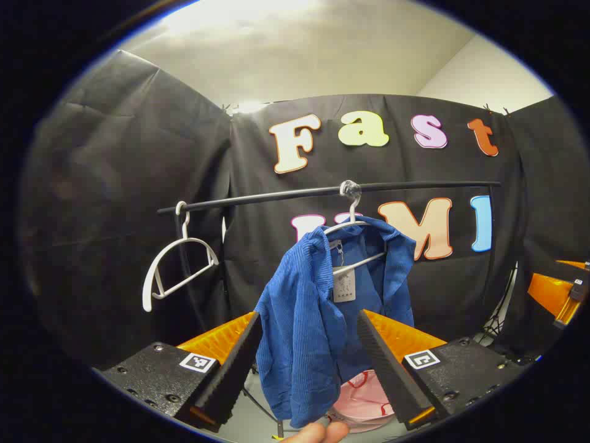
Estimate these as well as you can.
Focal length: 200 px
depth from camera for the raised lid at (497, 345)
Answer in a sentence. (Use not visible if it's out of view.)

not visible

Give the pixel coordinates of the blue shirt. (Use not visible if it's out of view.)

(319, 307)

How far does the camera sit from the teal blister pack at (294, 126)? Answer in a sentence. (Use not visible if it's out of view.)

not visible

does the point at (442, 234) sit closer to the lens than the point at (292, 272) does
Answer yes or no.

No.

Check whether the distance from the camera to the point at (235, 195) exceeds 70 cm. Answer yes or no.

Yes.

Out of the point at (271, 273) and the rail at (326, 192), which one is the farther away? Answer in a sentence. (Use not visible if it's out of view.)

The point at (271, 273) is further away.

